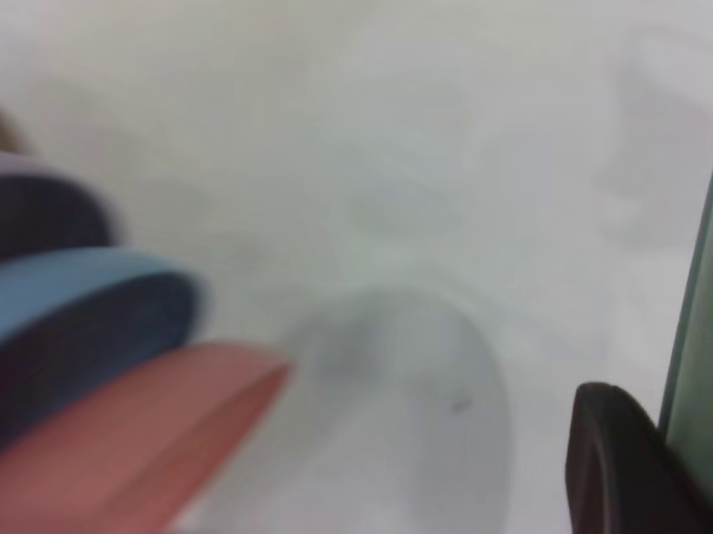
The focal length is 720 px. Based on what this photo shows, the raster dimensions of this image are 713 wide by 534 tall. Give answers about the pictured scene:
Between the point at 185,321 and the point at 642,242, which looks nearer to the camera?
the point at 185,321

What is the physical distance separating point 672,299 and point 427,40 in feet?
0.754

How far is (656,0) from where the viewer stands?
1.803 feet

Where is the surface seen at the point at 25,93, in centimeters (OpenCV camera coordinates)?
(-16.5, -8.7, 37.0)

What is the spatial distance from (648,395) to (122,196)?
320 mm

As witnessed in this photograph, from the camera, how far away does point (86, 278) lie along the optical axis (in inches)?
6.85

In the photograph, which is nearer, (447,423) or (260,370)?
(260,370)

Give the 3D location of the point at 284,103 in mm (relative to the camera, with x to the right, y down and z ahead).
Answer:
(-41, -94, 419)

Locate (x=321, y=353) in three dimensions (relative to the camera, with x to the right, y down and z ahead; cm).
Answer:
(-1.8, 4.5, 37.4)

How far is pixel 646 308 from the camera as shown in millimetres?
456

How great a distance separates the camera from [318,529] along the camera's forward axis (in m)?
0.344

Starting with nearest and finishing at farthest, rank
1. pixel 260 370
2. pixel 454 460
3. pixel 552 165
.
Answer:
pixel 260 370
pixel 454 460
pixel 552 165

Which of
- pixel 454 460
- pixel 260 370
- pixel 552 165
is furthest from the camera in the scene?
pixel 552 165

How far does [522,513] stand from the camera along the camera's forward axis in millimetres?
380

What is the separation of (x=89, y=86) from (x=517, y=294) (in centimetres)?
26.2

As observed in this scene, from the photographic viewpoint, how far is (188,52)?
0.410m

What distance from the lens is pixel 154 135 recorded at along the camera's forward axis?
0.385 m

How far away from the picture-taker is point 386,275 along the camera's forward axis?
40.3 cm

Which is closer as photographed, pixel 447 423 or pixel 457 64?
pixel 447 423

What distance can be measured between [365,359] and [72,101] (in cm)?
20.1

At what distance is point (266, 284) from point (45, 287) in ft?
0.709

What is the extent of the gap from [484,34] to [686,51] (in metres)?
0.171

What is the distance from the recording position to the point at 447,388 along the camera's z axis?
0.391 metres
